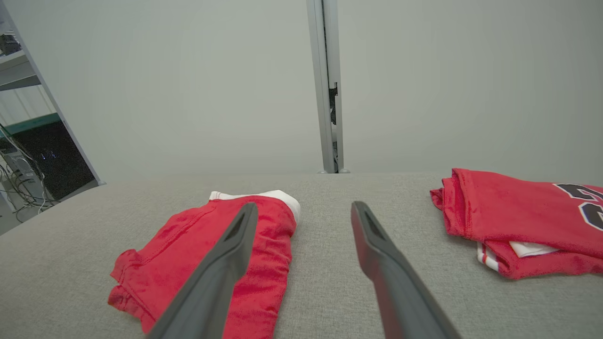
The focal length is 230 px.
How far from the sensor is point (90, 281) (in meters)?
0.27

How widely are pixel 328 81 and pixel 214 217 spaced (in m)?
0.53

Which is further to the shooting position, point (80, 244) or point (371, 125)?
point (371, 125)

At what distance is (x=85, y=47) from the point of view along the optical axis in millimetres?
709

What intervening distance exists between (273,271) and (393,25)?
63.0 cm

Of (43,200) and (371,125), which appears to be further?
(43,200)

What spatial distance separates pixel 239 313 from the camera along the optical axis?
185 mm

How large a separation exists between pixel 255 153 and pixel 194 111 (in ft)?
0.77

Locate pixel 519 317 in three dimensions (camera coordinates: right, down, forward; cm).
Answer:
(17.8, 10.5, 17.9)

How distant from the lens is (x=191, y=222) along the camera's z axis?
268 millimetres

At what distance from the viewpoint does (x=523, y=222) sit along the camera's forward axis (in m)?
0.24

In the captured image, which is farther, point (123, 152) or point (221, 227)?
point (123, 152)

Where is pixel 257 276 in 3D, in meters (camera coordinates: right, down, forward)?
(-0.040, 0.080, 0.212)

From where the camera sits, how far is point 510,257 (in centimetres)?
21.3

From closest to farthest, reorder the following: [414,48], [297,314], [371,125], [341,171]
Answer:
[297,314] → [414,48] → [371,125] → [341,171]

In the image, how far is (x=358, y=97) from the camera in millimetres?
648

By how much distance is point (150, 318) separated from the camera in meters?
0.19

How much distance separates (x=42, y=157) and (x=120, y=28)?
1.17m

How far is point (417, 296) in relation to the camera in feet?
0.21

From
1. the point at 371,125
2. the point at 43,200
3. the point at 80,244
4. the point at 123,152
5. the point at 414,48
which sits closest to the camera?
the point at 80,244

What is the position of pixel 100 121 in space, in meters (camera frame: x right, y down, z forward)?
(-0.738, -0.247, 0.836)

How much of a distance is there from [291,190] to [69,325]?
0.32 m

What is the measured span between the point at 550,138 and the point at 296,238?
764mm
